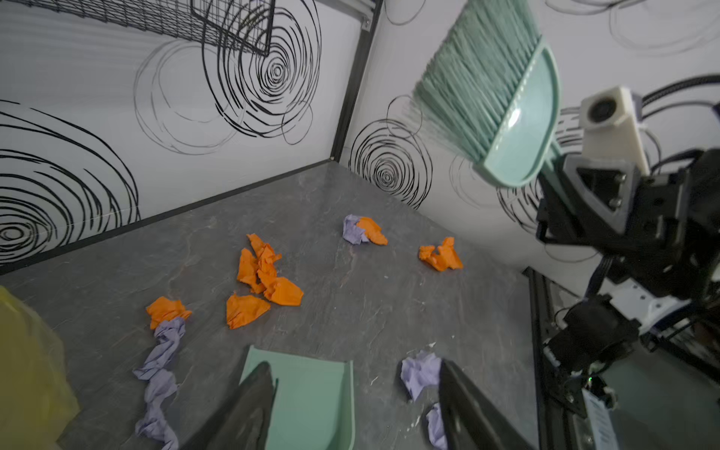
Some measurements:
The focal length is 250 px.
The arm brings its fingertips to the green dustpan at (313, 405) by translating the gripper 5.4 centimetres left, 24.5 centimetres down and 13.2 centimetres forward.
